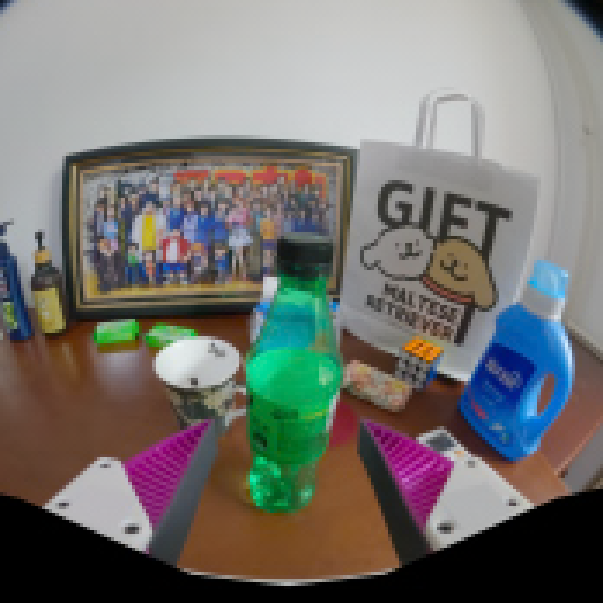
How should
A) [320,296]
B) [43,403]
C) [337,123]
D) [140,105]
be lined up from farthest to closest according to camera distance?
[337,123], [140,105], [43,403], [320,296]

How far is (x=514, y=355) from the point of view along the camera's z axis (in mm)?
292

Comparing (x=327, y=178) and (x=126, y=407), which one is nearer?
(x=126, y=407)

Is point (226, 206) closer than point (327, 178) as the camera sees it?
Yes

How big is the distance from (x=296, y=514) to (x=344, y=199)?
1.855 feet

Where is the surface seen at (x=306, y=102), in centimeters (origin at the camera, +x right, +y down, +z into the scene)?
(1.7, -45.0, 57.6)

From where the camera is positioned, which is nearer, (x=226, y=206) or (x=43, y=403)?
(x=43, y=403)

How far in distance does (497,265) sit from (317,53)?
1.977ft

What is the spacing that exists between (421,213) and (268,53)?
0.49 metres

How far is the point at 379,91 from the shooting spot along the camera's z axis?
607mm

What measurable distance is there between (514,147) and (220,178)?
104.3 centimetres

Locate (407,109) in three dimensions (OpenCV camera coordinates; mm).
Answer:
(283, -507, 643)

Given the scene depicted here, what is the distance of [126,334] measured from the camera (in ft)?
1.56

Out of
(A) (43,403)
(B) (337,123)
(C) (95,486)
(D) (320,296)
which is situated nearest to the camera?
(C) (95,486)

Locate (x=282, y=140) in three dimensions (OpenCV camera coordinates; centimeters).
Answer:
(-3.4, -31.2, 52.8)

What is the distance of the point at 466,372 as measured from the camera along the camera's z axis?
43.3 cm

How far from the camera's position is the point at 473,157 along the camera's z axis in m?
0.34

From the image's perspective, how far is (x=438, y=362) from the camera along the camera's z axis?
437mm

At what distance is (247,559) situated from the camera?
0.608 feet

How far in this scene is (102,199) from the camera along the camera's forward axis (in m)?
0.48

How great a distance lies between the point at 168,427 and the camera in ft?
1.05

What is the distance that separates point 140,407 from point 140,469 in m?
0.30

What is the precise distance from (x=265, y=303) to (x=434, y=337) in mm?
278
